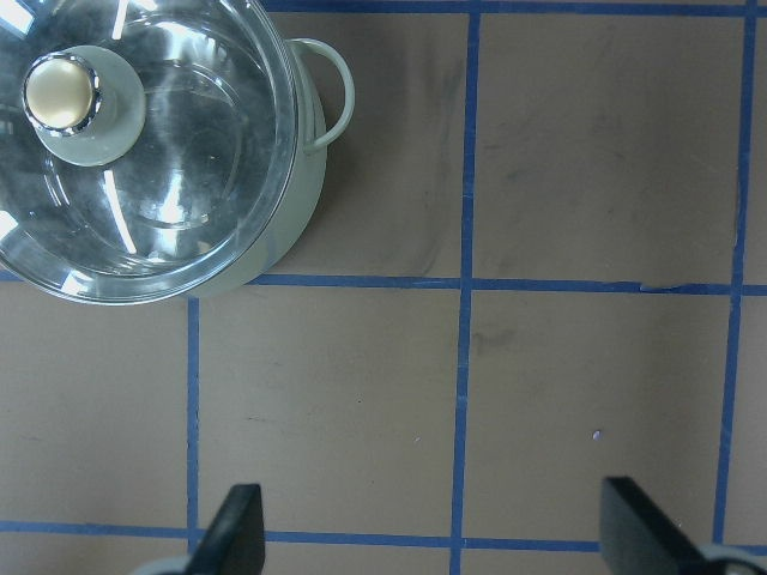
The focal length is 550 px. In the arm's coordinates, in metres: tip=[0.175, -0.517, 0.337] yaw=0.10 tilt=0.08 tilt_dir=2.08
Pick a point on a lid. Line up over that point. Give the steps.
Lid: pixel (182, 113)
Spot straight below the gripper: (413, 346)
Gap right in the image ≈ -0.167 m
Gap up in the image ≈ 0.185 m
Image right, in the arm's axes = (cos(yaw), sin(yaw)) = (cos(0.10), sin(0.10)) = (0.995, 0.100)
Image up, in the arm's axes = (-sin(yaw), cos(yaw)) = (-0.100, 0.995)
Move = gap right · image right + gap up · image up = -0.167 · (0.995, 0.100) + 0.185 · (-0.100, 0.995) = (-0.185, 0.167) m
Goal = tip + move = (0.175, -0.517) + (-0.185, 0.167) = (-0.010, -0.350) m
Distance to move = √((-0.185)² + 0.167²) = 0.249 m
Already lined up (within 0.02 m)? 0.249 ≥ 0.02, so no
